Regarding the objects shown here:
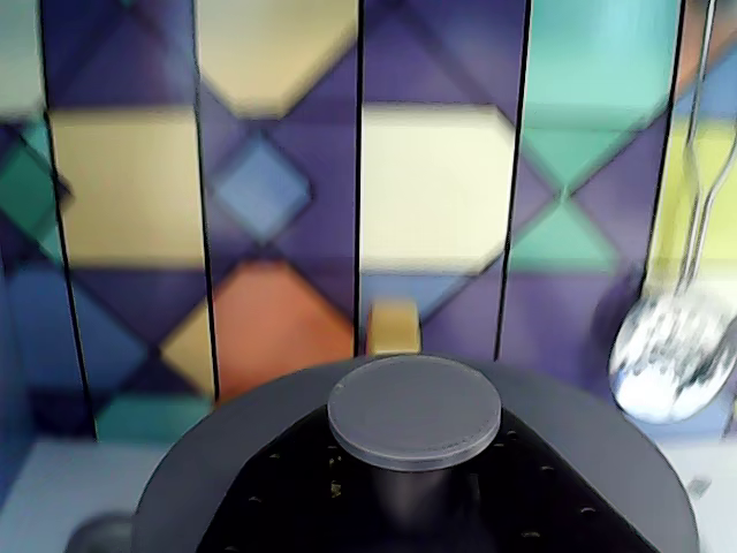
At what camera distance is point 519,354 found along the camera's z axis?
1.114 feet

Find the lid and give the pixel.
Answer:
[415, 406]

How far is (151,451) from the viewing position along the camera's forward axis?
36.8 cm

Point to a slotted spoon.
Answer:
(674,358)
